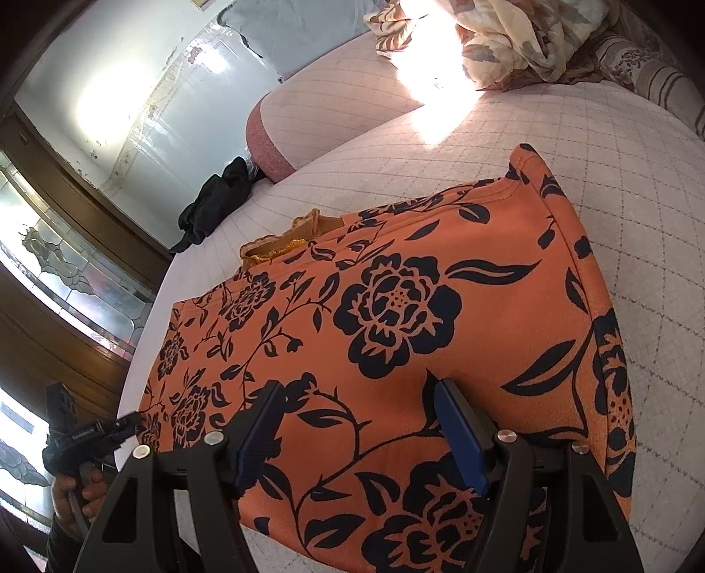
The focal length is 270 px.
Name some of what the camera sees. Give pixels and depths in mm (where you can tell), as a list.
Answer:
- crumpled floral blanket [520, 39]
- pink-ended pillow [317, 123]: 498 mm

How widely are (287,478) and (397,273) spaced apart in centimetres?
13.0

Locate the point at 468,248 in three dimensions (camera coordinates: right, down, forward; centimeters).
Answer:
(6.3, -3.4, 14.3)

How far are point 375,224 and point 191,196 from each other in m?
1.160

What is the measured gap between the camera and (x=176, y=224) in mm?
1108

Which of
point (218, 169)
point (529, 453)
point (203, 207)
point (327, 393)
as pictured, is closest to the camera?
point (529, 453)

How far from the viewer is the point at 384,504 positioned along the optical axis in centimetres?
9.2

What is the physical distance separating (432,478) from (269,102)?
2.472 feet

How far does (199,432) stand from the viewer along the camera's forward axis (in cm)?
18.9

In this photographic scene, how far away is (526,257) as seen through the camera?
119mm

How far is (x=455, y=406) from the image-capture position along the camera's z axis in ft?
0.296

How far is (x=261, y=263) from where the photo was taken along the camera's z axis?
0.312 m

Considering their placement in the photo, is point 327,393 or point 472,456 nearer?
point 472,456

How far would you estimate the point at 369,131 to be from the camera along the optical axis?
484 millimetres

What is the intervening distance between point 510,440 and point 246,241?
0.485 metres

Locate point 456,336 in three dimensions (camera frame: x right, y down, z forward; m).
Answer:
(0.046, 0.012, 0.119)

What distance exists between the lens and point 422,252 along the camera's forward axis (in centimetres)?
16.0

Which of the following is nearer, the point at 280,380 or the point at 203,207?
the point at 280,380
